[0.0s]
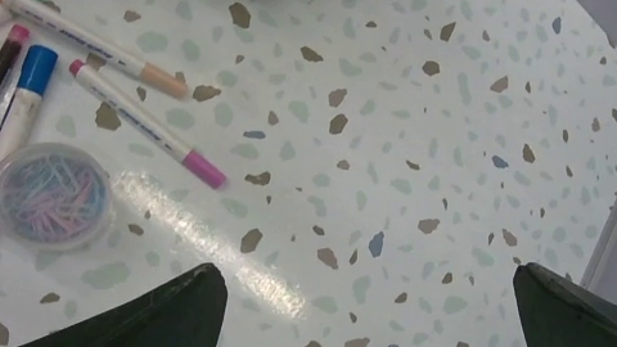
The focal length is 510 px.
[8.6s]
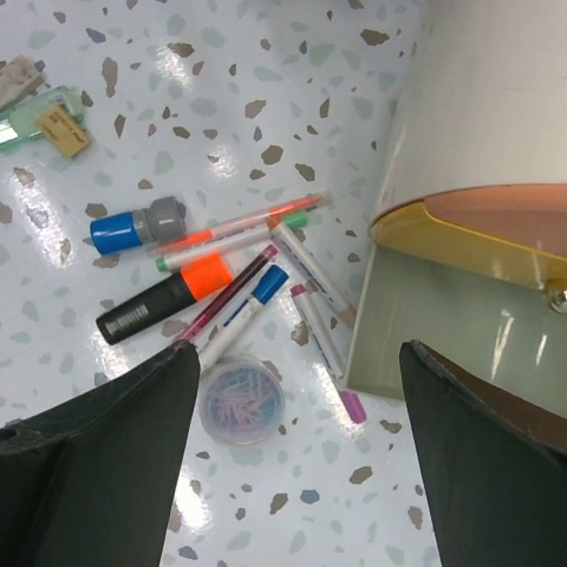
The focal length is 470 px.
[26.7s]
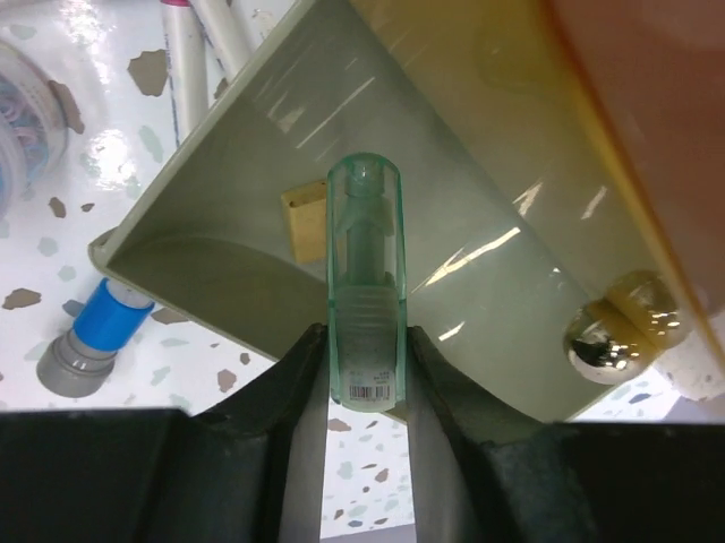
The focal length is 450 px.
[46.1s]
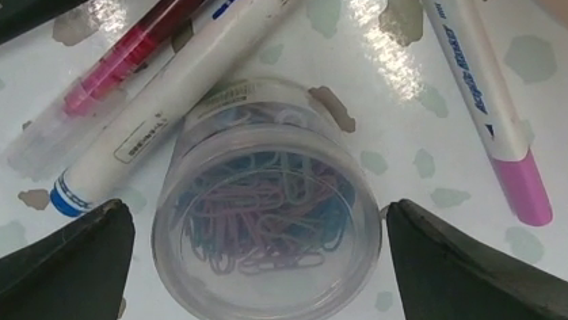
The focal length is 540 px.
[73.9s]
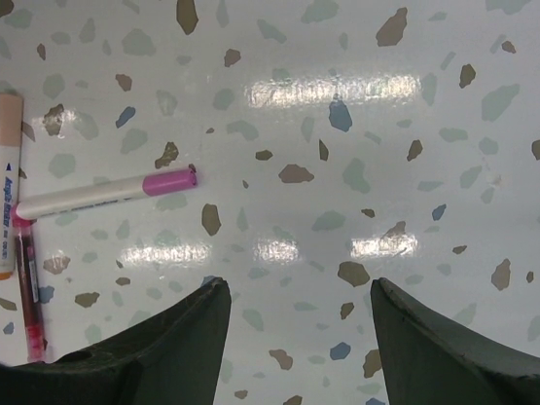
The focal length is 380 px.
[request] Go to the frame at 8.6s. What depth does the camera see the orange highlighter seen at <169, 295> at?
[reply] 349 mm
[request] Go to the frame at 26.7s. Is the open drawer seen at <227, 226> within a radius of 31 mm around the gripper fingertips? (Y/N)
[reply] N
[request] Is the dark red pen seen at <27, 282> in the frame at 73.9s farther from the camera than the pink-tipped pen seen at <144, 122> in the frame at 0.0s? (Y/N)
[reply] N
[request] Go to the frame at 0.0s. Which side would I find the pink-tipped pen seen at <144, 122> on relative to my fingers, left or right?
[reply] left
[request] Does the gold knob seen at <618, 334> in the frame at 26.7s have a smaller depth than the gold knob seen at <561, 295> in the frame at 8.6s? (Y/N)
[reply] Y
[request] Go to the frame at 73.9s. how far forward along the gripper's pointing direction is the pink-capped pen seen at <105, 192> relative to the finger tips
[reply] 97 mm
